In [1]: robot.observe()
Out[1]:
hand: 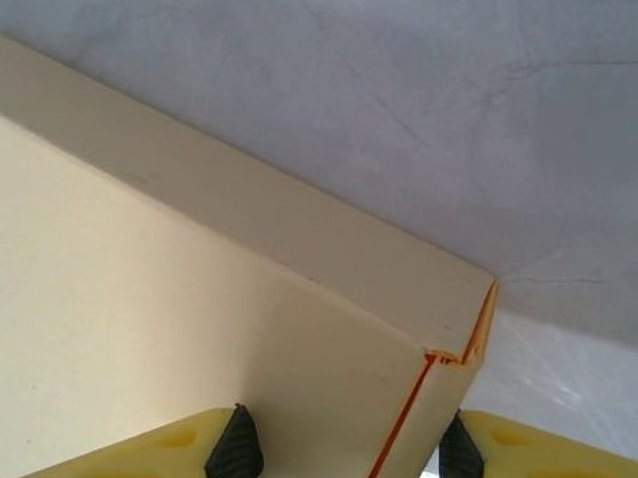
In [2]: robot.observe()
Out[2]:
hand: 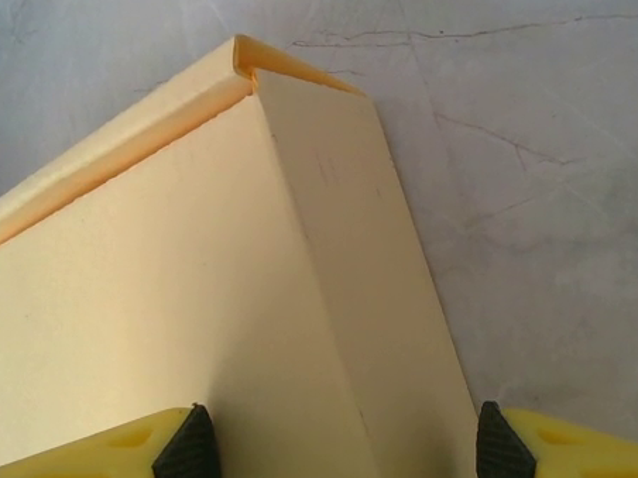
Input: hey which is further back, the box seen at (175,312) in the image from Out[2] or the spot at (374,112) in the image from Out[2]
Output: the spot at (374,112) in the image from Out[2]
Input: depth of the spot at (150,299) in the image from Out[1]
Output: about 93 mm
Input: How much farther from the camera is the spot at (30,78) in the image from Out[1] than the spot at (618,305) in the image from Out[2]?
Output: 26 mm
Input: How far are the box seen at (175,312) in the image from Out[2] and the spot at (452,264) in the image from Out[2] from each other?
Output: about 54 mm
